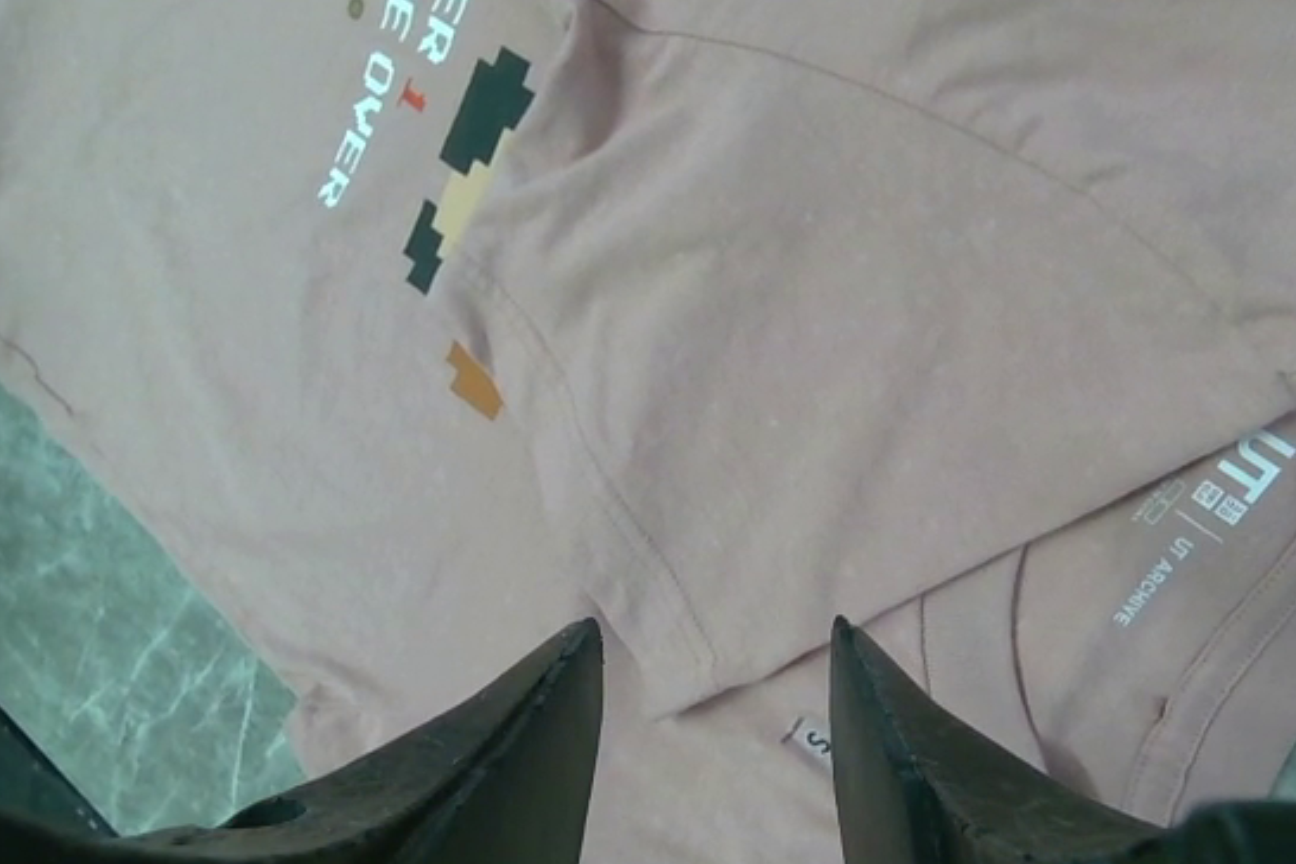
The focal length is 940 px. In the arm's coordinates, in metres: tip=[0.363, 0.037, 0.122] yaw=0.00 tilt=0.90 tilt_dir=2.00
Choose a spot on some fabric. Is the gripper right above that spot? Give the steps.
Fabric: pixel (924, 255)
Where the gripper would land: (921, 569)
Gap right in the image ~ -0.001 m
Gap up in the image ~ 0.080 m
Image right, in the arm's axes = (cos(yaw), sin(yaw)) = (cos(0.00), sin(0.00)) = (1.000, 0.000)
Image up, in the arm's axes = (-sin(yaw), cos(yaw)) = (0.000, 1.000)
Move = gap right * image right + gap up * image up = -0.001 * (1.000, 0.000) + 0.080 * (0.000, 1.000) = (-0.001, 0.080) m
Goal = tip + move = (0.363, 0.037) + (-0.001, 0.080) = (0.362, 0.117) m
Distance to move = sqrt((-0.001)**2 + 0.080**2) = 0.080 m
Lined up (within 0.02 m)? 0.080 >= 0.02, so no
